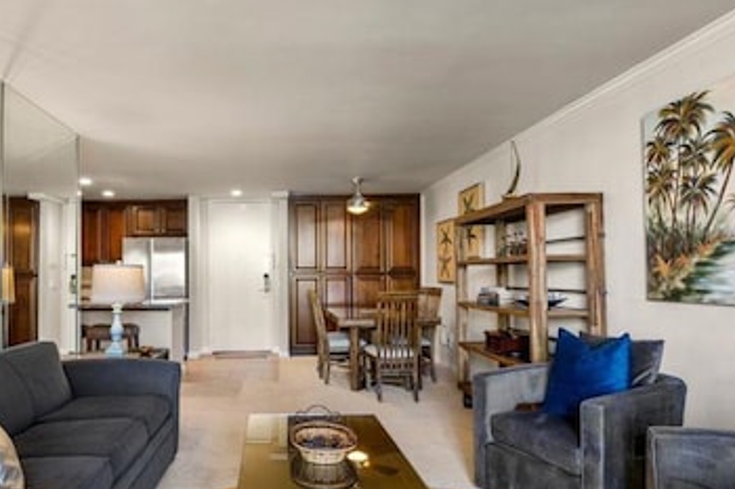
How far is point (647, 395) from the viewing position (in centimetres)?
245

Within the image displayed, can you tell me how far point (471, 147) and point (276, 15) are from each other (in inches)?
124

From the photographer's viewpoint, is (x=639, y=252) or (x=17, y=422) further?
(x=639, y=252)

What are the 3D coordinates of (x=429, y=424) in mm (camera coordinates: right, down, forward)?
(431, 1418, 4160)

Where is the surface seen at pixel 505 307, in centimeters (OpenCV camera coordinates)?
(97, 48, 412)

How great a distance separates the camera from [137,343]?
5.66 m

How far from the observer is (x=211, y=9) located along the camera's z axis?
2.16 meters

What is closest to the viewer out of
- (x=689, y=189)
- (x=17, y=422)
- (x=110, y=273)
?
(x=17, y=422)

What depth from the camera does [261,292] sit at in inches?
296

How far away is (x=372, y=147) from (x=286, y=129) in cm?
105

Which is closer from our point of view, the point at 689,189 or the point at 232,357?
the point at 689,189

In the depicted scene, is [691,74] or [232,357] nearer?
[691,74]

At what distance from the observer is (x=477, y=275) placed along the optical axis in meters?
5.62

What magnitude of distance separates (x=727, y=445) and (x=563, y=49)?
6.48 feet

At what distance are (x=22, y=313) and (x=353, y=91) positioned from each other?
13.1ft

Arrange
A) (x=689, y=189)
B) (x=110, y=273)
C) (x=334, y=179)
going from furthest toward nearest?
(x=334, y=179)
(x=110, y=273)
(x=689, y=189)

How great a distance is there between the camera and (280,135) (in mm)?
4257

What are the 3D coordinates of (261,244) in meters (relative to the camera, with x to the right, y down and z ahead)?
(-1.65, 0.00, 7.54)

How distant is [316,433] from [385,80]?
6.86ft

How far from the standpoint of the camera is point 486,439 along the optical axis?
9.38 ft

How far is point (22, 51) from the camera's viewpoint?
242 cm

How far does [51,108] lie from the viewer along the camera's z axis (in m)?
3.26

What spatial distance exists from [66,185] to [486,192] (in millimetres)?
3975
